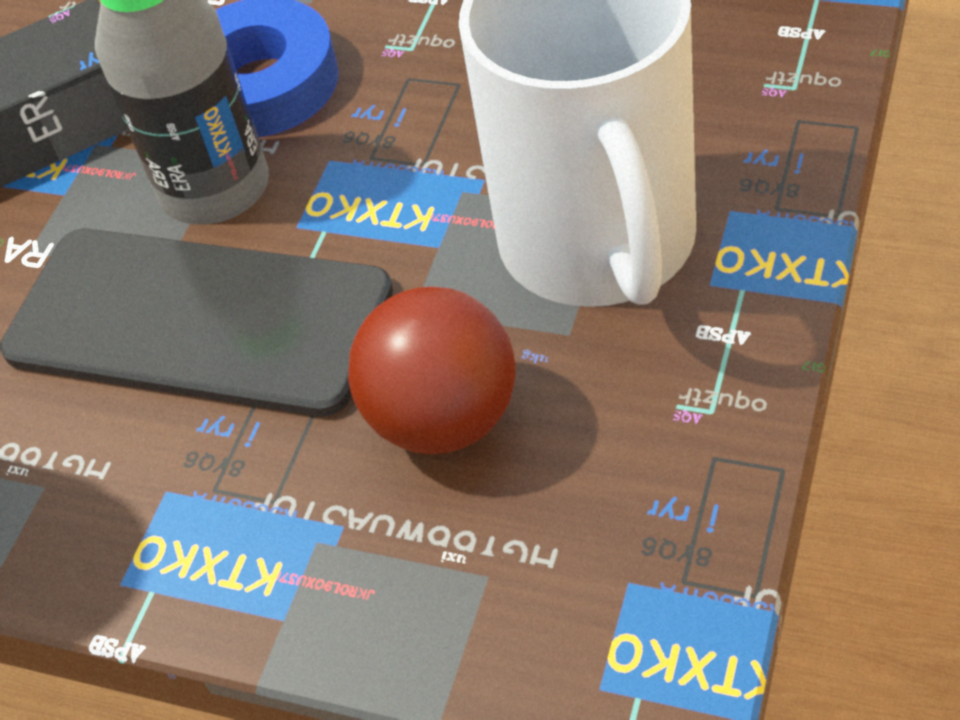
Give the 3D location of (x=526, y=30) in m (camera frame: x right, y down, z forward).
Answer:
(0.017, -0.118, 0.547)

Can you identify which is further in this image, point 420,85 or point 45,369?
point 420,85

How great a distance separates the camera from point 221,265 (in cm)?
58.8

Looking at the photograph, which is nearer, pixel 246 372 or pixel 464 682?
pixel 464 682

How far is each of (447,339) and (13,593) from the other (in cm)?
17.3

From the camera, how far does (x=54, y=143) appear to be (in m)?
0.642

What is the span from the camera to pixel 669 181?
0.528 m

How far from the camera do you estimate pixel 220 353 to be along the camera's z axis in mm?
560

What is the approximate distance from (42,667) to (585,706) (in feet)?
0.630

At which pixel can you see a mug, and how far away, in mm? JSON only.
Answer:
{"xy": [581, 140], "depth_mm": 496}

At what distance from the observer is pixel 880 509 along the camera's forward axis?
1.474m

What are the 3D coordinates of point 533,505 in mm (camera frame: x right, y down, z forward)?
(18, 49, 511)

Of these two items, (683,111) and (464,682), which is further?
(683,111)

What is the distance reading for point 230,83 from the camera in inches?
22.80

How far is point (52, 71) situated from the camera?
0.629m

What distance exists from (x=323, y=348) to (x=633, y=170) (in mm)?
142

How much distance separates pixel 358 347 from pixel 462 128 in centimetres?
16.0

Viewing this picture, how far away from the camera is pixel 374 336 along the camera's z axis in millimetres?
498
